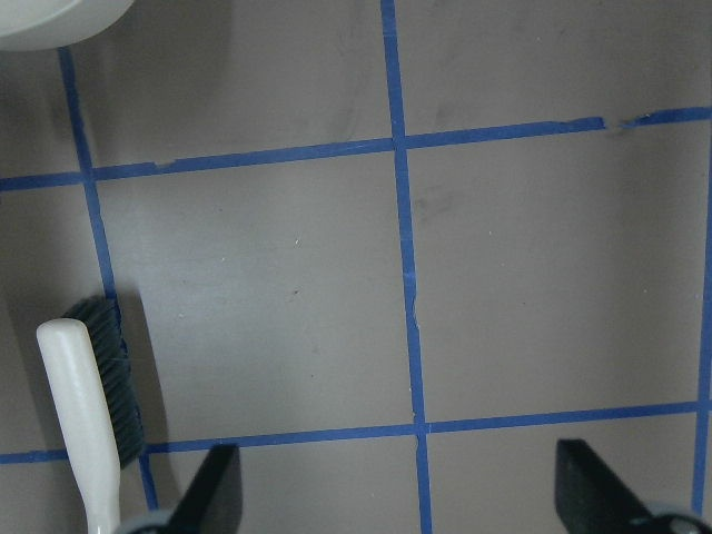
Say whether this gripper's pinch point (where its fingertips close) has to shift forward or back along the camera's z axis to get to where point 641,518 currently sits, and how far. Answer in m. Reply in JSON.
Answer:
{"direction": "back", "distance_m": 0.052}

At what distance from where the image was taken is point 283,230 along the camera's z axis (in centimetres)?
41.1

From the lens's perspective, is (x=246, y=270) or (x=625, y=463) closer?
(x=246, y=270)

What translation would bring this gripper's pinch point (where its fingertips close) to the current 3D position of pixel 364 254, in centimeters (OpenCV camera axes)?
(-0.7, -6.9, 25.4)

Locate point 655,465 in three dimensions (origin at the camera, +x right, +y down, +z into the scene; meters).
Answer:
(0.261, 0.173, 0.450)

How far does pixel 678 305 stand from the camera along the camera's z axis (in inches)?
16.45

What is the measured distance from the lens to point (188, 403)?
446mm

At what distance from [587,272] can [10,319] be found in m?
0.478

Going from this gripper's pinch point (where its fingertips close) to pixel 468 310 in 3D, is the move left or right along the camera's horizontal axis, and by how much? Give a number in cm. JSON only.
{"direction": "right", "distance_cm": 7.9}

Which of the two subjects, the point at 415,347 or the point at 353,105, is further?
the point at 415,347

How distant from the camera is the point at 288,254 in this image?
41.5 centimetres

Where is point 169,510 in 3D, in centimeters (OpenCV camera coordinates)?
(-17.1, 22.0, 46.9)

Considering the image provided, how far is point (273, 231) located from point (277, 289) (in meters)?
0.048

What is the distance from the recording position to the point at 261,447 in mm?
454

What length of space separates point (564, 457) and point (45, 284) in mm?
426

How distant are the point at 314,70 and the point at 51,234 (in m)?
0.248

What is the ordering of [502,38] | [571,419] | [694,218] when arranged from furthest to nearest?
[571,419]
[694,218]
[502,38]

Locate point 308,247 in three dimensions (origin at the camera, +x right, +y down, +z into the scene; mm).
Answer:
(-39, -17, 414)

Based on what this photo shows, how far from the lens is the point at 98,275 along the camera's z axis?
1.385 feet

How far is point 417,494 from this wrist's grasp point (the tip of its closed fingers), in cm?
33.6

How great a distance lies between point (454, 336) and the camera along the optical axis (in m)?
0.428

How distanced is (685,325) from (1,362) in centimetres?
57.6

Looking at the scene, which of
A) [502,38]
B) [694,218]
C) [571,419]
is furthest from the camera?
[571,419]

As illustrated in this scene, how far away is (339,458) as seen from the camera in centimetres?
45.5

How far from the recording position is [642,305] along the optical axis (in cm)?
41.9

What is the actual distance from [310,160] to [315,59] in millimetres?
74

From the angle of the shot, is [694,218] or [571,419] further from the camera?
[571,419]
